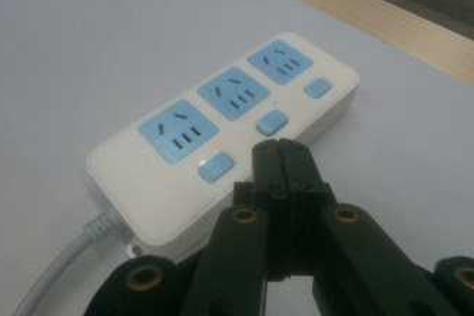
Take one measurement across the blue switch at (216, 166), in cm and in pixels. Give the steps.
True span ≈ 1.7 cm
Edges: (202, 178), (228, 157)
Span in the image = √((228 - 202)² + (178 - 157)²) = 33 px
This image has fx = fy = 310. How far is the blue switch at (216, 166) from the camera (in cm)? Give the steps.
Distance = focal length × true span / span in the image = 310 × 1.7 / 33 = 16.0 cm
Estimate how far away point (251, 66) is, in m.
0.205
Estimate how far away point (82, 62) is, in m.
0.243
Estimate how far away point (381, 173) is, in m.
0.197
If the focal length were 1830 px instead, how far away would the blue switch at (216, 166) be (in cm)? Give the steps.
Distance = focal length × true span / span in the image = 1830 × 1.7 / 33 = 94.3 cm
